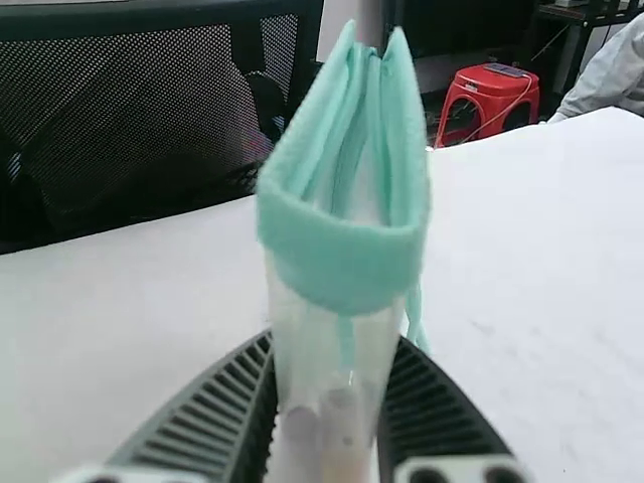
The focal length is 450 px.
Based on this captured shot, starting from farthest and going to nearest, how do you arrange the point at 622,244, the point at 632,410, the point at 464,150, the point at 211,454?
the point at 464,150, the point at 622,244, the point at 632,410, the point at 211,454

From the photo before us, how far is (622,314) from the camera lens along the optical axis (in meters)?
0.30

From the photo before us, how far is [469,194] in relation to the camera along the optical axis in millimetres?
418

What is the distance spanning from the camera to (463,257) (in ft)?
1.16

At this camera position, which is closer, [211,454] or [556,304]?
[211,454]

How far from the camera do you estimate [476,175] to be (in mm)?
442

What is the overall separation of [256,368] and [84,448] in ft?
0.71

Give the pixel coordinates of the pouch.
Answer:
(343, 243)

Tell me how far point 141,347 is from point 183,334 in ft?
0.10

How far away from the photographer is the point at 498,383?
0.877ft

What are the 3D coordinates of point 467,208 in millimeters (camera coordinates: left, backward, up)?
(-127, -401, 31)

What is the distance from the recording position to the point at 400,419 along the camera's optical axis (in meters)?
0.09

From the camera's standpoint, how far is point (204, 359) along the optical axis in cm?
29.9

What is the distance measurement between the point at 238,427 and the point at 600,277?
316mm

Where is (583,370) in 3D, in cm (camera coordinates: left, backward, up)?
(-15.2, -26.8, -7.5)

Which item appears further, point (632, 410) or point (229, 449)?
point (632, 410)

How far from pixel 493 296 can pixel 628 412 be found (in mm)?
103

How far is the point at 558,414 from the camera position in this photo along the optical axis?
249 millimetres
